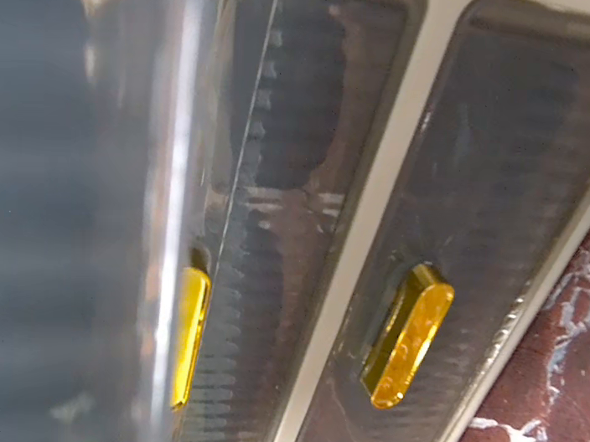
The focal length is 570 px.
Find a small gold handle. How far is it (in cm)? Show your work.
Pixel: (425, 295)
Endpoints: (371, 401), (438, 271)
Apparent size = sqrt((438 - 371)^2 + (401 - 271)^2) = 146 px
Real size: about 4.7 cm
Depth = focal length * real size / apparent size = 570 * 4.7 / 146 = 18.3 cm
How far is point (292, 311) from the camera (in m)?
0.175
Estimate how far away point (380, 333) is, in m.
0.186
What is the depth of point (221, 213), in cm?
15.2
